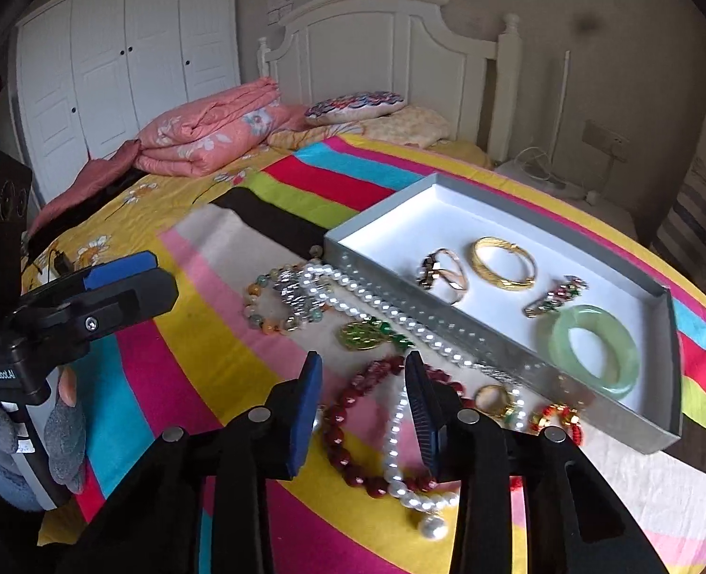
What is the distance between the camera and the point at (327, 92), in cm? Reply in plain English.
Along the camera's viewing axis, the point at (327, 92) is 126.4cm out.
What is the distance between the camera and the point at (135, 170), in cm? Reply in plain English.
Along the camera's viewing axis, the point at (135, 170) is 96.7cm out.
What is the distance between the camera and the point at (189, 215), in cm? Reply in plain English.
Along the camera's viewing axis, the point at (189, 215) is 32.0cm out.
What is the distance between the camera and the point at (205, 438), in cm? Reply in plain English.
Along the camera's viewing axis, the point at (205, 438) is 7.0cm out.
What is the distance between the camera and the point at (387, 438), in cm? Reply in plain English.
Along the camera's viewing axis, the point at (387, 438) is 12.8cm out.
What is the distance between the camera and the point at (154, 172), in cm? Reply in plain English.
Along the camera's viewing axis, the point at (154, 172) is 97.2cm out.
The point at (322, 229): more than 10cm from the lens or not? Write 1 for yes and 0 for no.
1
